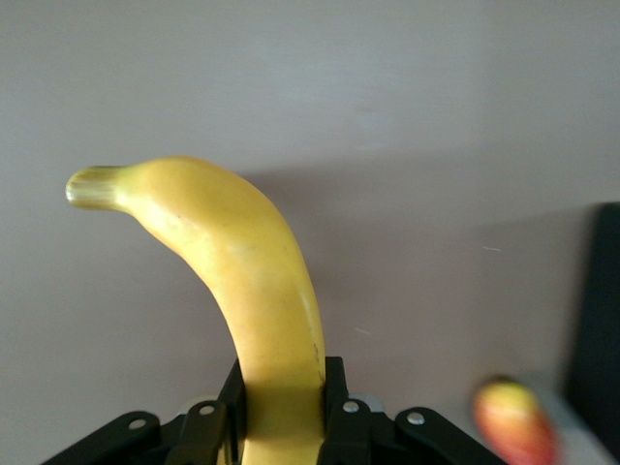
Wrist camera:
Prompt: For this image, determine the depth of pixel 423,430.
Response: 0.103 metres.

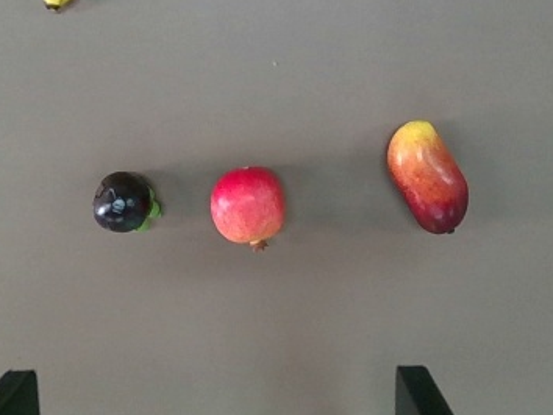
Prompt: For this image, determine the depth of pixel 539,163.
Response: 0.646 metres.

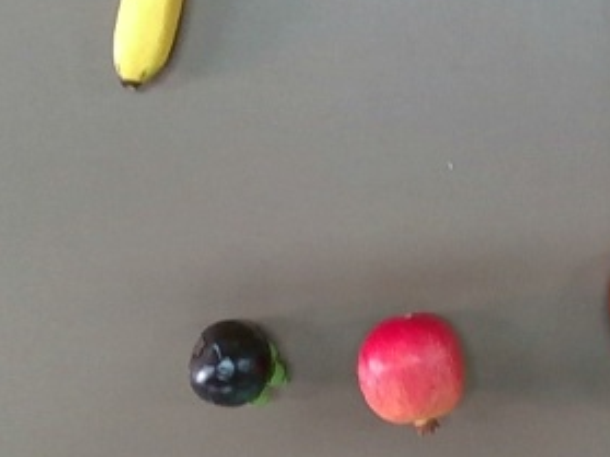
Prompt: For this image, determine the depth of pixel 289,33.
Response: 0.604 metres.

